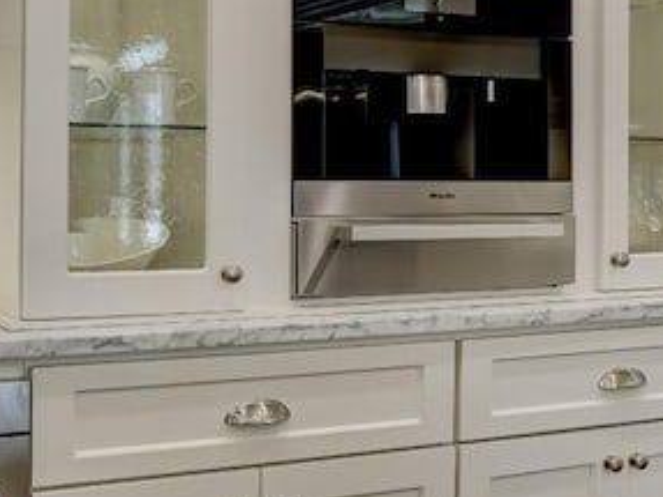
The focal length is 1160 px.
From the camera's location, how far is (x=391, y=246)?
2.17 meters

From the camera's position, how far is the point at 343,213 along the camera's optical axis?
2.14 metres

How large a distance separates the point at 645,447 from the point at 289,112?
0.98m

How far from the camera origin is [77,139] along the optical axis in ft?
6.31

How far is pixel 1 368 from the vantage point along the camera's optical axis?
5.75 ft

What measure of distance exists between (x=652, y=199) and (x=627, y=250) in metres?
0.17

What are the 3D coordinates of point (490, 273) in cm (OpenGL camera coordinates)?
(31, -5, -229)

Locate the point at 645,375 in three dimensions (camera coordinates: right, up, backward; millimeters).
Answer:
(621, -252, -2348)

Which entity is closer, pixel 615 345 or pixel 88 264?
pixel 88 264

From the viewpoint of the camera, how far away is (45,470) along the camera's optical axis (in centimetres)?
178

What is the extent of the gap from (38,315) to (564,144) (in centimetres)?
113

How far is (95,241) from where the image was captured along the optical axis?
1.95 m

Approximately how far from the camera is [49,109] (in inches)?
73.1

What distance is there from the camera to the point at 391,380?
2071 mm

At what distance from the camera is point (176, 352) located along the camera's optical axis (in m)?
1.87

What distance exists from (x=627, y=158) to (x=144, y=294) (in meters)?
1.08

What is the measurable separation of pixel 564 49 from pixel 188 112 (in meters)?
0.82

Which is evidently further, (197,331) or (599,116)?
(599,116)

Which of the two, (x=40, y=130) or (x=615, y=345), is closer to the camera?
(x=40, y=130)

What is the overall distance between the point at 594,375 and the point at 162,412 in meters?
0.89

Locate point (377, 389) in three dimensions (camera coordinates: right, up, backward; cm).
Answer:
(8, -25, -206)
